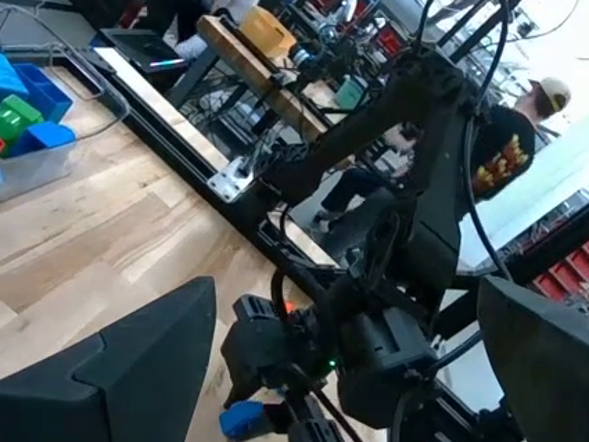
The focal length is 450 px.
The distance from the camera to the spot at <295, 165> is 66.9 centimeters.
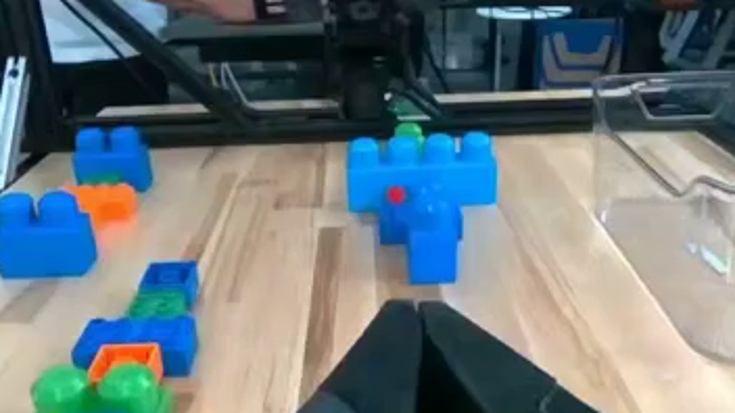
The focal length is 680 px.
The distance from the camera to the spot at <633, 316> is 42.8 centimeters.
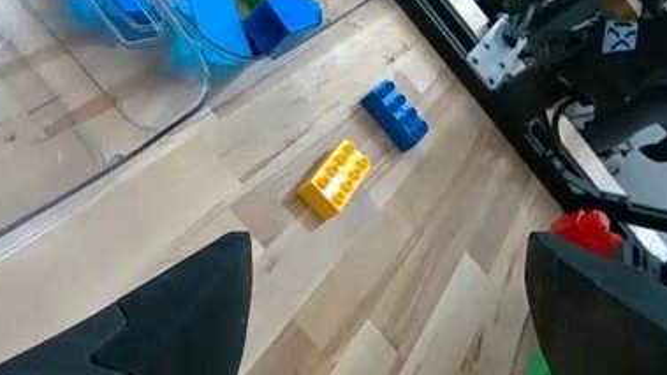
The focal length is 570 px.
The distance from the camera to the spot at <595, 178> is 76.4 centimeters.
